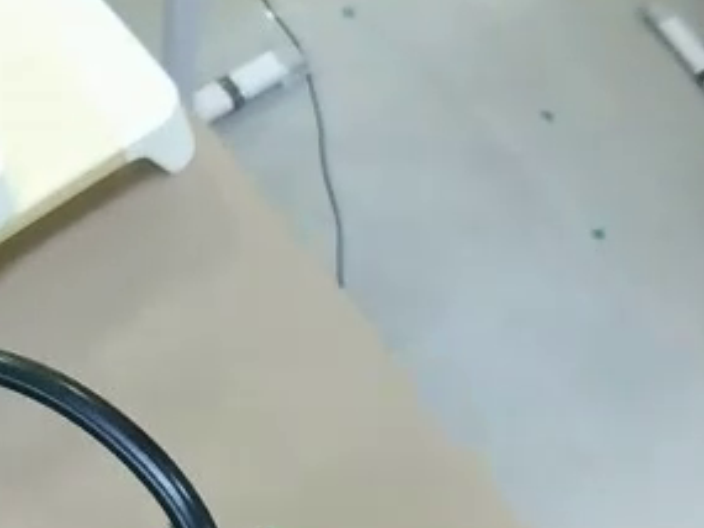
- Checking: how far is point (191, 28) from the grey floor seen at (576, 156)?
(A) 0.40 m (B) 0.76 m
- B
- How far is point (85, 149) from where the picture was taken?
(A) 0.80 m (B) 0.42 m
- B
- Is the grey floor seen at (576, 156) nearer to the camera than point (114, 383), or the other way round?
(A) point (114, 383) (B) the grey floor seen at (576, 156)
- A
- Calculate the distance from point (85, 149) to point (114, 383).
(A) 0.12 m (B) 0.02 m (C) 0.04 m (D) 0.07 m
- A
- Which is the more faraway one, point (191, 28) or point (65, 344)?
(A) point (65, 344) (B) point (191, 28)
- B
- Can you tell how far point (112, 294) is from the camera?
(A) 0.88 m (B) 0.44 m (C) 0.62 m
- B
